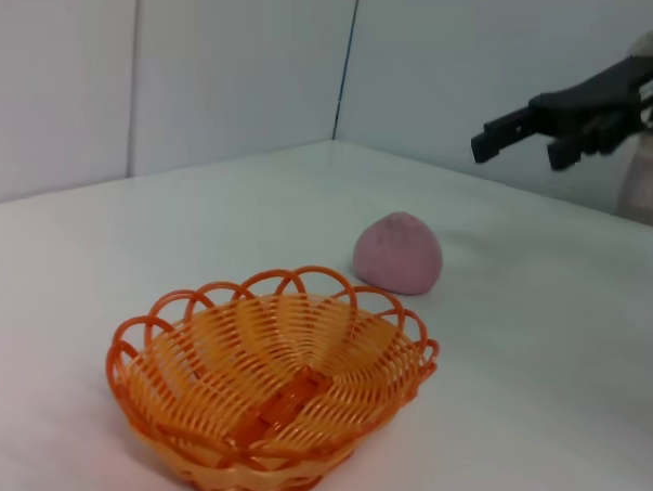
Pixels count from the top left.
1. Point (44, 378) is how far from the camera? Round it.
12in
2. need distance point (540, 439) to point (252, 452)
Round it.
7in
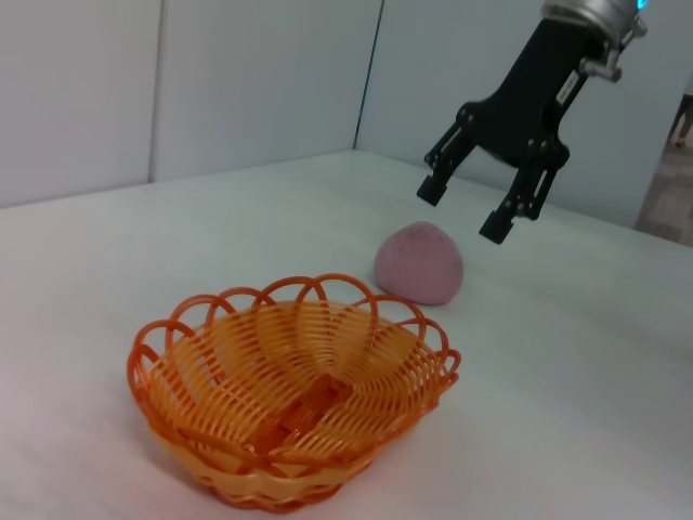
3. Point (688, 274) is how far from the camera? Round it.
26in
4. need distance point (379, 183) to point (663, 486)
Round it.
20in
